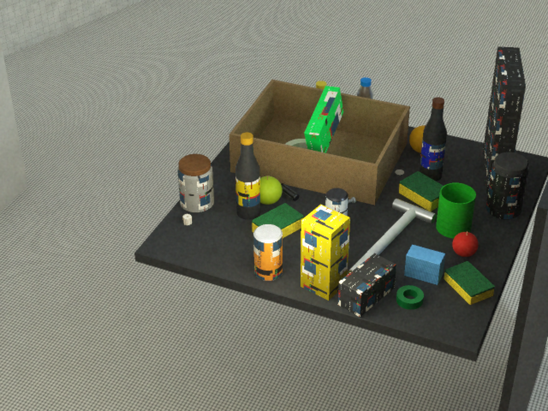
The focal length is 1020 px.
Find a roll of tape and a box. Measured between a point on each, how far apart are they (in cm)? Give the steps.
Roll of tape: pixel (410, 292), depth ≈ 230.8 cm
Box: pixel (324, 251), depth ≈ 222.7 cm
Gap across the image ≈ 22.2 cm
Depth gap = 230.8 − 222.7 = 8.1 cm
Total distance = √(gap across the image² + depth gap²) = √(22.2² + 8.1²) = 23.6 cm
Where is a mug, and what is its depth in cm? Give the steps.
Location: (455, 209)
Opposite edges: (452, 238), (459, 183)
Size in the image = √((459 − 452)² + (238 − 183)²) = 55 px
Physical size ≈ 13.4 cm
Depth = focal length × physical size / size in the image = 1020 × 13.4 / 55 = 248.5 cm
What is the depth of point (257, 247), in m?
2.305
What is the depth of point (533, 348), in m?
2.563
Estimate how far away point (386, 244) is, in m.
2.434
